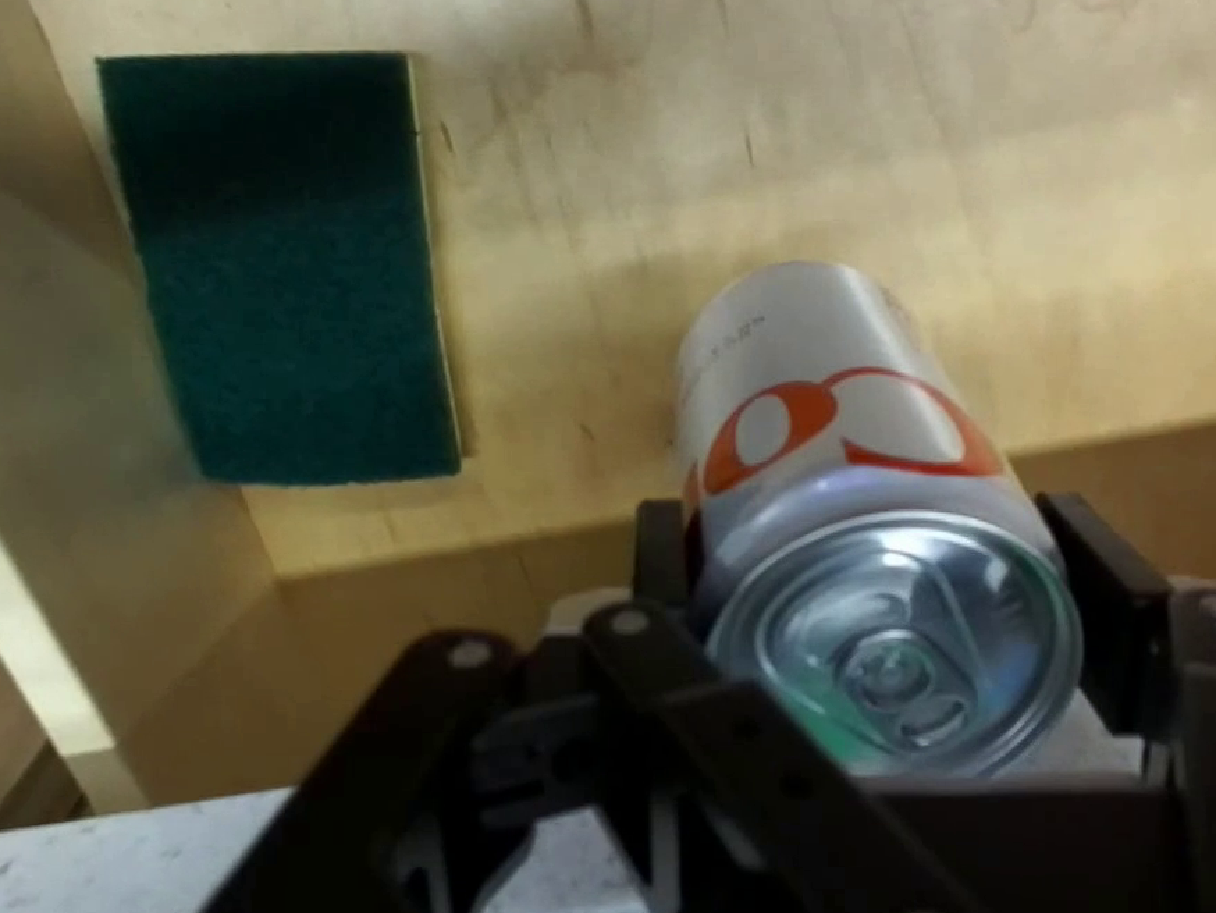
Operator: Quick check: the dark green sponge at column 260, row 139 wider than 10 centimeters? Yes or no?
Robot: No.
